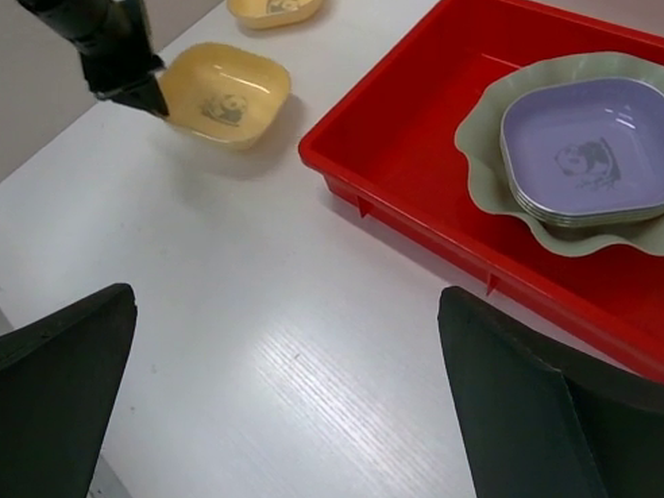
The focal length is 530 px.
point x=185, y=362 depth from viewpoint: 50.4 cm
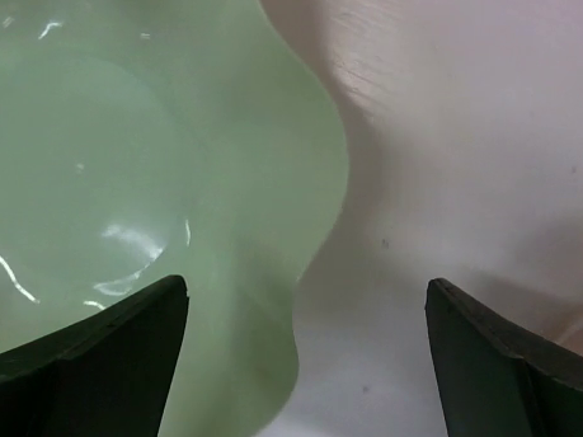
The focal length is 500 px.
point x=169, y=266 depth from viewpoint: 20.9 cm
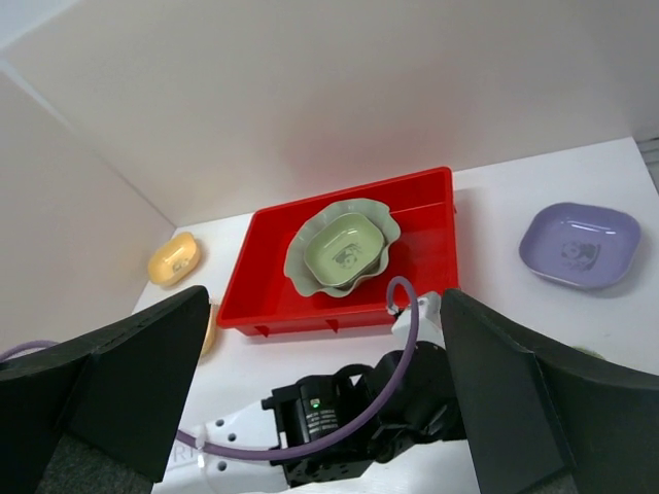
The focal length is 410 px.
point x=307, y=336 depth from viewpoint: 72.2 cm
